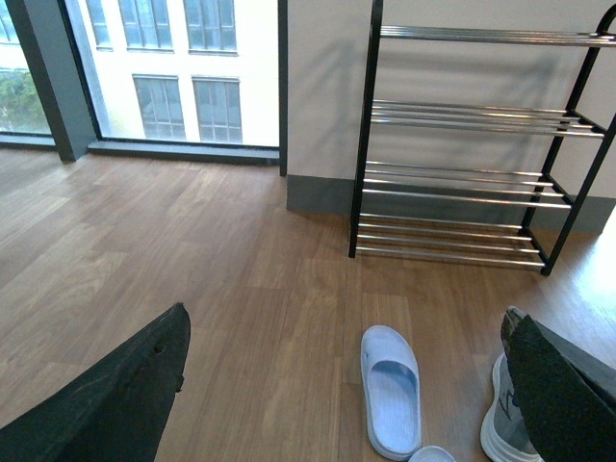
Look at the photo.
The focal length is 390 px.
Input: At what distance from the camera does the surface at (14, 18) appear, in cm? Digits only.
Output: 125
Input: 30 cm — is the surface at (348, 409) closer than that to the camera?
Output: no
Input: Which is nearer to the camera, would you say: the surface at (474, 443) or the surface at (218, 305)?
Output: surface at (474, 443)
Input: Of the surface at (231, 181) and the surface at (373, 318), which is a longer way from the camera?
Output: surface at (231, 181)
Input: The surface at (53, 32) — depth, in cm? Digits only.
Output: 132
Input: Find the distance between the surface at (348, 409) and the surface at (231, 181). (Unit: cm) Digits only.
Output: 92
